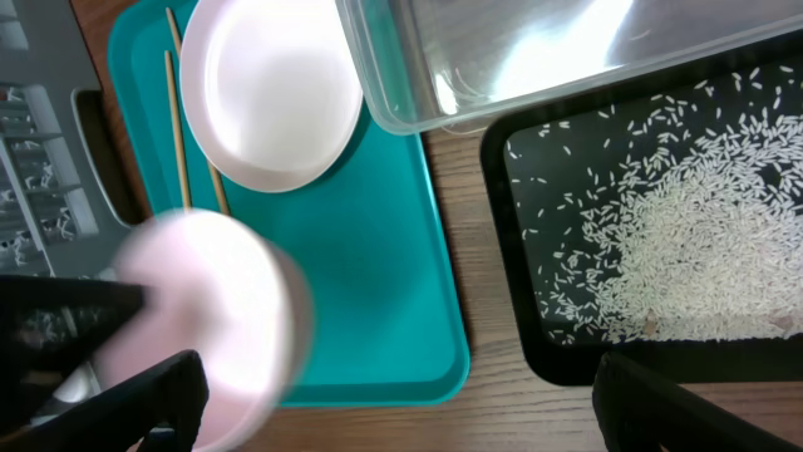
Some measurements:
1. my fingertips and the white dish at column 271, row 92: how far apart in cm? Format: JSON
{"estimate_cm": 31.9}
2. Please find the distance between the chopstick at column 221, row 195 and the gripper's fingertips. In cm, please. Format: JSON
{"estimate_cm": 35.6}
